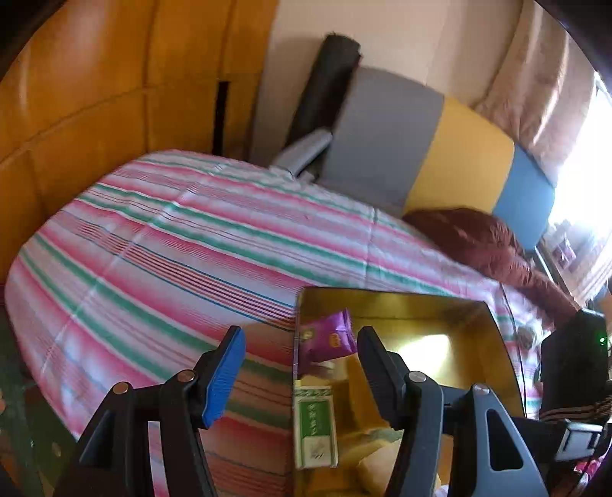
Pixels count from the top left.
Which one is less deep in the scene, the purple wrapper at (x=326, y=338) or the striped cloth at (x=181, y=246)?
purple wrapper
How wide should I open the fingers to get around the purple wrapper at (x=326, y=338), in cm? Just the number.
5.4
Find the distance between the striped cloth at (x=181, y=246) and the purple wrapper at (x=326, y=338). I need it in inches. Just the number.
8.8
